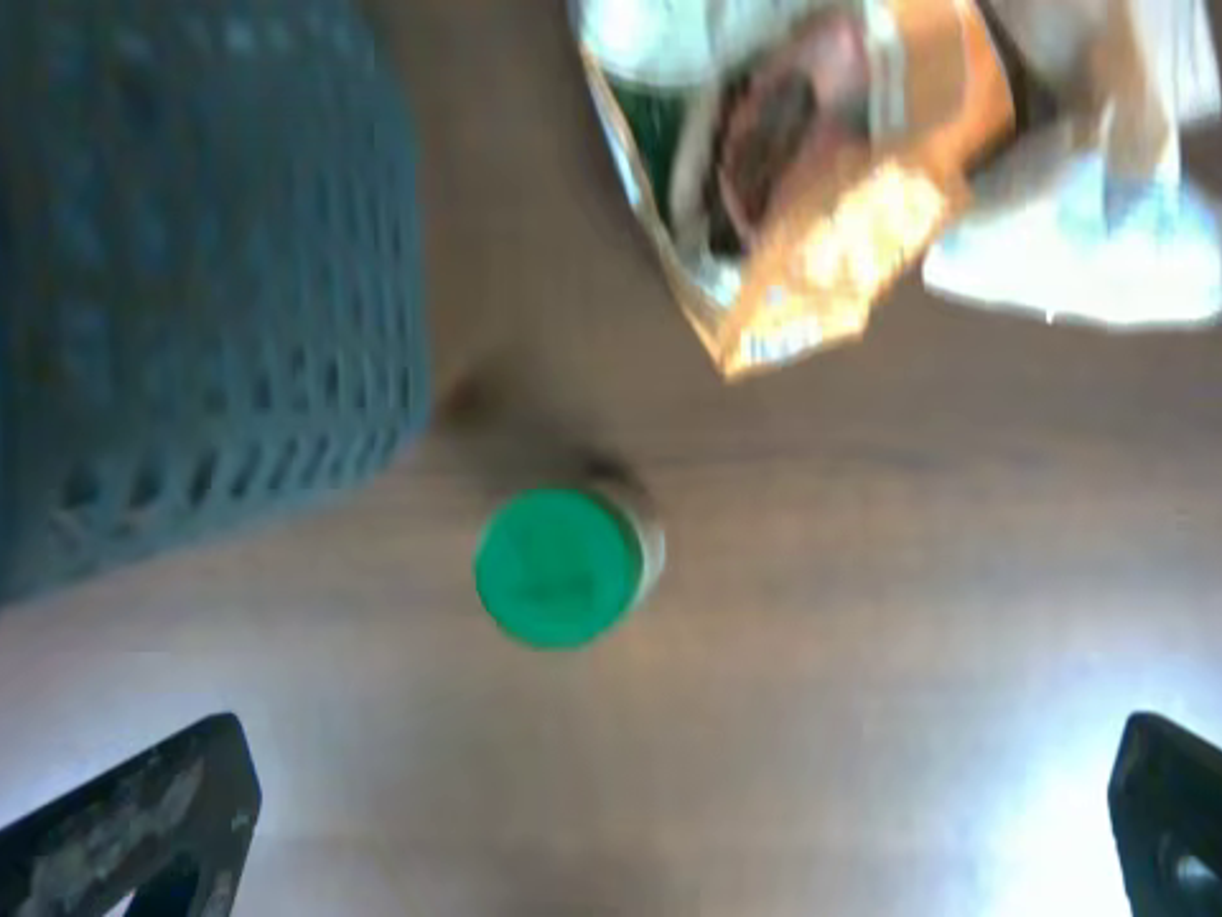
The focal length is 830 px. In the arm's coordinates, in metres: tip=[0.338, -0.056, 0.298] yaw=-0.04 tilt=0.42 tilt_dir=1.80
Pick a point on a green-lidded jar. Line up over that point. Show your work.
Green-lidded jar: at (574, 546)
Spot straight below the gripper: (770, 516)
Error right in the picture: about -0.075 m
Error up in the picture: about -0.006 m
Picture right, in the arm's axes = (cos(yaw), sin(yaw)) = (cos(-0.04), sin(-0.04)) = (0.999, -0.040)
Picture up, in the arm's axes = (-sin(yaw), cos(yaw)) = (0.040, 0.999)
Move = error right * picture right + error up * picture up = -0.075 * (0.999, -0.040) + (-0.006) * (0.040, 0.999) = (-0.075, -0.003) m
Goal = tip + move = (0.338, -0.056) + (-0.075, -0.003) = (0.263, -0.059) m
Length of the move = sqrt((-0.075)^2 + (-0.003)^2) = 0.075 m
Lined up before the move (within 0.02 m)? 0.075 >= 0.02, so no
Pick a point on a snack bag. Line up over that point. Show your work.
Snack bag: at (805, 115)
Spot straight below the gripper: (770, 516)
Error right in the picture: about 0.014 m
Error up in the picture: about 0.130 m
Picture right, in the arm's axes = (cos(yaw), sin(yaw)) = (cos(-0.04), sin(-0.04)) = (0.999, -0.040)
Picture up, in the arm's axes = (-sin(yaw), cos(yaw)) = (0.040, 0.999)
Move = error right * picture right + error up * picture up = 0.014 * (0.999, -0.040) + 0.130 * (0.040, 0.999) = (0.019, 0.129) m
Goal = tip + move = (0.338, -0.056) + (0.019, 0.129) = (0.357, 0.073) m
Length of the move = sqrt(0.019^2 + 0.129^2) = 0.130 m
Lined up before the move (within 0.02 m)? 0.130 >= 0.02, so no
